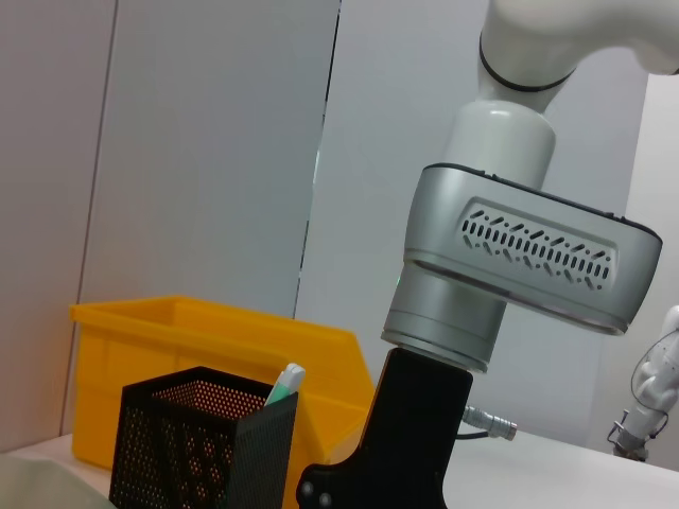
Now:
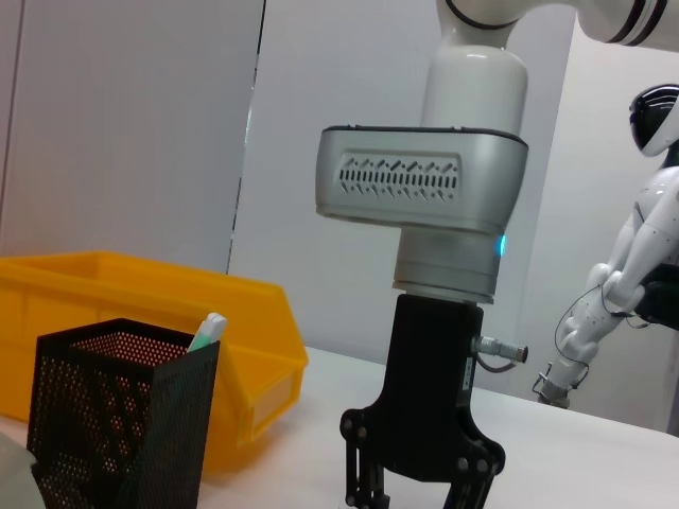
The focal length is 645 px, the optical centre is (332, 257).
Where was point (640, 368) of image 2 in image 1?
out of view
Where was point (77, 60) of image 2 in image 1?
[158, 113]
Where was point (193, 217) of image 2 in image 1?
[262, 261]
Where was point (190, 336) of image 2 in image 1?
[268, 386]
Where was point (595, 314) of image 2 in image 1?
[674, 359]
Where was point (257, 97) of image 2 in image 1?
[325, 142]
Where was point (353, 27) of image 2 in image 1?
[421, 71]
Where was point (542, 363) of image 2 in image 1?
[617, 410]
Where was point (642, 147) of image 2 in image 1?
out of view
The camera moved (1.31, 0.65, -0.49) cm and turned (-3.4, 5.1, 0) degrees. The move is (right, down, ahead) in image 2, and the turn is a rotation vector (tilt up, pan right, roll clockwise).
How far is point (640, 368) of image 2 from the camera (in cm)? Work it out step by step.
Same point in image 1: out of view, so can't triangulate
Estimated depth: about 230.6 cm
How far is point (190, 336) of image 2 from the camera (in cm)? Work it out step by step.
Same point in image 1: (268, 386)
Lens distortion: small
Corrected for the turn = (268, 386) rotated by (3.4, -5.1, 0) degrees = (210, 348)
Disparity in x = 210 - 190 = 20 px
Pixels from centre = 210 - 332 = -122 px
Depth = (focal length * move right - pixels from centre * move ahead) / disparity = (645 * 1.31 - (-122) * (-0.49)) / 20 = (844.95 - 59.78) / 20 = 785.17 / 20 = 39.3 cm
